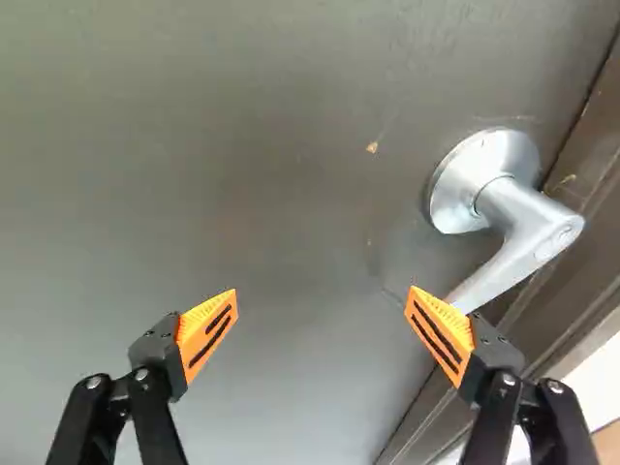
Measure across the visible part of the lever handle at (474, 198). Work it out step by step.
Real size ≈ 9.3 cm
Opposite edges: (446, 155), (526, 277)
Size in the image = √((526 - 446)² + (277 - 155)²) = 146 px
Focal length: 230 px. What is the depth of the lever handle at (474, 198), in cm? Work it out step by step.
Distance from the camera = focal length × real size / size in the image = 230 × 9.3 / 146 = 14.7 cm
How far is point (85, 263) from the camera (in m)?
0.159
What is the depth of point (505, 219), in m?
0.145
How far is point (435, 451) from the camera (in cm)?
37.7
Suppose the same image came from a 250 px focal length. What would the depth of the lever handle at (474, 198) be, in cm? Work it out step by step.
Distance from the camera = focal length × real size / size in the image = 250 × 9.3 / 146 = 15.9 cm
